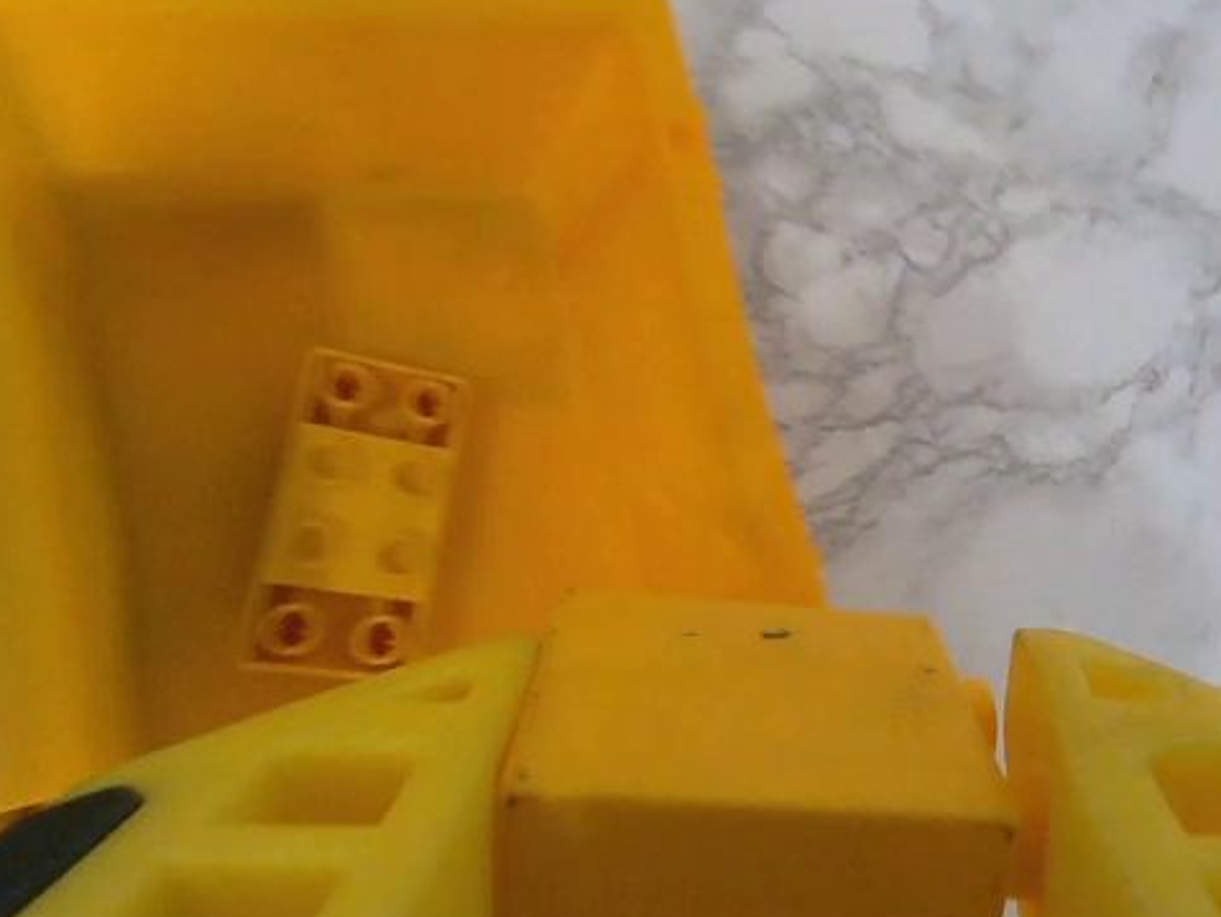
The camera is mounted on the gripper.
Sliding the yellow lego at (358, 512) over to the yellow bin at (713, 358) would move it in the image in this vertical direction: up.
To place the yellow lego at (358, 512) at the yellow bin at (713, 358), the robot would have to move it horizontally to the right in the image.
